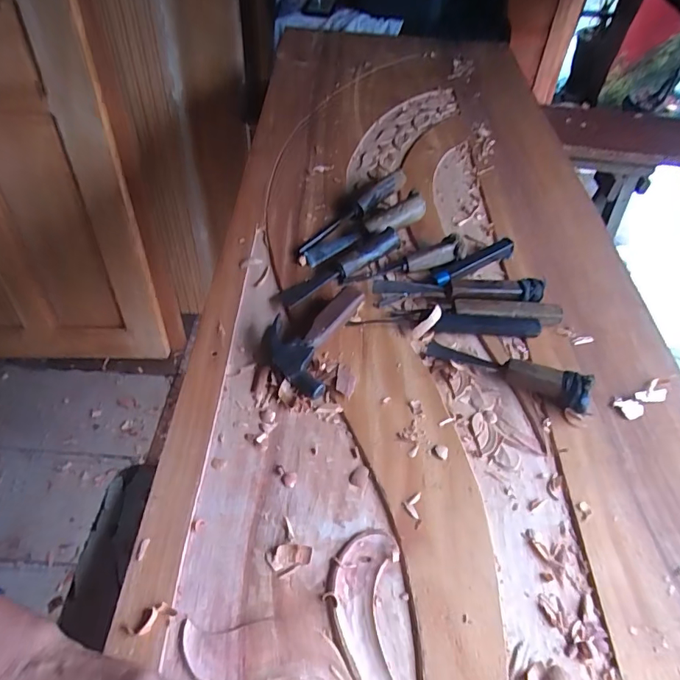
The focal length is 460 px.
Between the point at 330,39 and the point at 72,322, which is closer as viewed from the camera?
the point at 330,39

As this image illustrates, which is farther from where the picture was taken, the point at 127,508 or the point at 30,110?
the point at 30,110

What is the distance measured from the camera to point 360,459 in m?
0.467

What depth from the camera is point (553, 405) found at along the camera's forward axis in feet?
1.685

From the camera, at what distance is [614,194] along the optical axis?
1051 millimetres

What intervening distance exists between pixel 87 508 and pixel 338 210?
1114 mm

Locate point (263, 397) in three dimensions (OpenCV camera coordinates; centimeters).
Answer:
(-8.5, 6.3, 50.4)

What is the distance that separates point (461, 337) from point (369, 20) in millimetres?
1057

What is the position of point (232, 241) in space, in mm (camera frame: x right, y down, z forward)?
(-152, -140, 645)

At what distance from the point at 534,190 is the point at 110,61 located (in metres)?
1.013

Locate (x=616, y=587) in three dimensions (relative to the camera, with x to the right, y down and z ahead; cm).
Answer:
(24.3, 21.8, 40.2)

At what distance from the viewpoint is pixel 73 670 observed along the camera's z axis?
30.9 centimetres

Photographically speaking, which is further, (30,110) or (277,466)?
(30,110)

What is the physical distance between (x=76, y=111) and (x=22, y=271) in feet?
1.699

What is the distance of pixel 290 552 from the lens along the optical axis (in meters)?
0.407

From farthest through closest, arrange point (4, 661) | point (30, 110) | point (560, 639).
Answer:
1. point (30, 110)
2. point (560, 639)
3. point (4, 661)

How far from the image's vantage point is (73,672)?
308 mm

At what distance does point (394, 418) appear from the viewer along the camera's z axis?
493 millimetres

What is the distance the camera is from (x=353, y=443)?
18.80 inches

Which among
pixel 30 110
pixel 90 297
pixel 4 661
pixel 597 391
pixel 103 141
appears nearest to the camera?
pixel 4 661

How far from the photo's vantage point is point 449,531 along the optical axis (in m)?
0.425

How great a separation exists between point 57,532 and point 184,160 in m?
1.056

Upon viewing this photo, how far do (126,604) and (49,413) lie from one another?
1.260m
